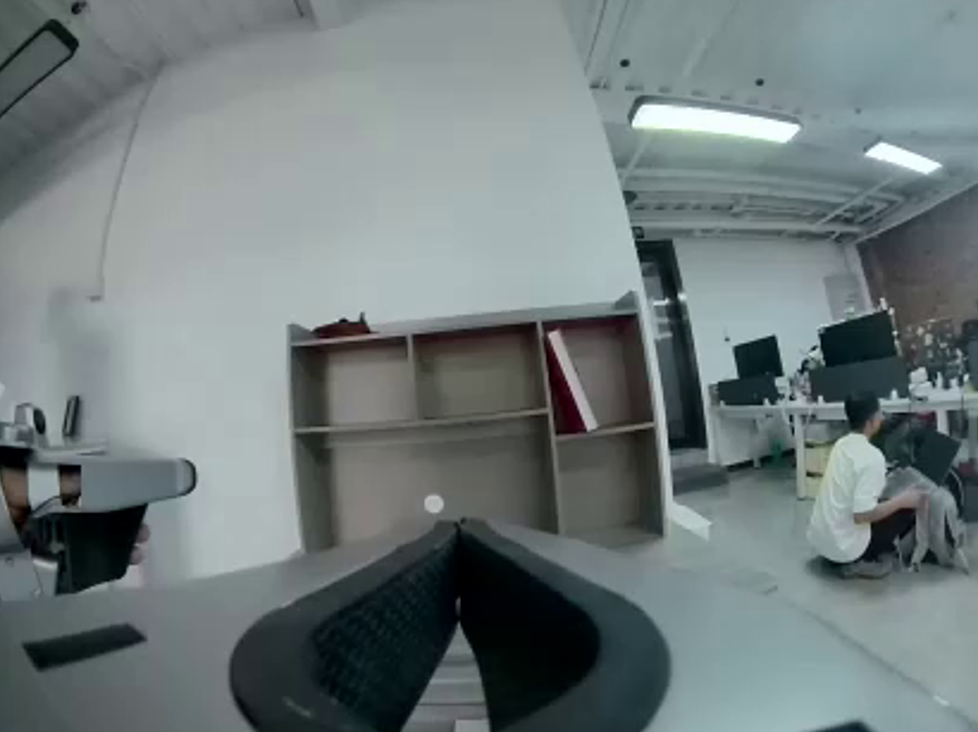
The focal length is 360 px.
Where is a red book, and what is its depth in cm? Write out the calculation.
Pixel: (568, 377)
Edge pixels: (546, 345), (581, 431)
Size in the image = sqrt((581 - 546)^2 + (431 - 345)^2) = 93 px
True size: about 21.1 cm
Depth = focal length * true size / size in the image = 360 * 21.1 / 93 = 81.7 cm
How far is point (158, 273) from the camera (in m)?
1.084
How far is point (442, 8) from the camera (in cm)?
122.0
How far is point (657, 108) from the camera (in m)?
1.552
